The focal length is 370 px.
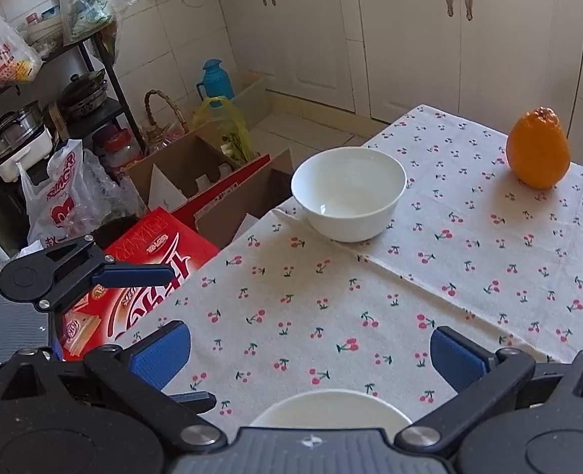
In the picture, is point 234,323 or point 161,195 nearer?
point 234,323

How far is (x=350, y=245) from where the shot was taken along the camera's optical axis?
0.364 meters

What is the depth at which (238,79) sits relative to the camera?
70.96 inches

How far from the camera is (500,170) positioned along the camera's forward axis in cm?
40.4

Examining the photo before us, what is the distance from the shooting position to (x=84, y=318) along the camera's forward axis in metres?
0.558

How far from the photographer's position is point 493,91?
0.936 m

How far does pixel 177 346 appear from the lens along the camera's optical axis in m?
0.119

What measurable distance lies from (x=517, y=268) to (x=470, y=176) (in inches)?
5.57

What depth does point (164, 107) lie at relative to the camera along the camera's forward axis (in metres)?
1.573

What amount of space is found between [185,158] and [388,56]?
0.756 meters

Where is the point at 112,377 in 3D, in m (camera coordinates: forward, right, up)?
(0.076, -0.042, -0.032)

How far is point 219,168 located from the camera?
3.848 feet

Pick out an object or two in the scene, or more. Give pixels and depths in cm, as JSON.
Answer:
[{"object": "red box", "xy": [168, 241], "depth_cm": 64.1}]

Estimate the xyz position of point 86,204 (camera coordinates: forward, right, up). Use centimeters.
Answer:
(104.7, -64.4, 10.4)

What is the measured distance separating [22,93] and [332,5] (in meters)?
1.281

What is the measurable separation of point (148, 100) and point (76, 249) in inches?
60.08

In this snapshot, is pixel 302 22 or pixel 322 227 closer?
pixel 322 227

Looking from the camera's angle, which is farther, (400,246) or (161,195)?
(161,195)
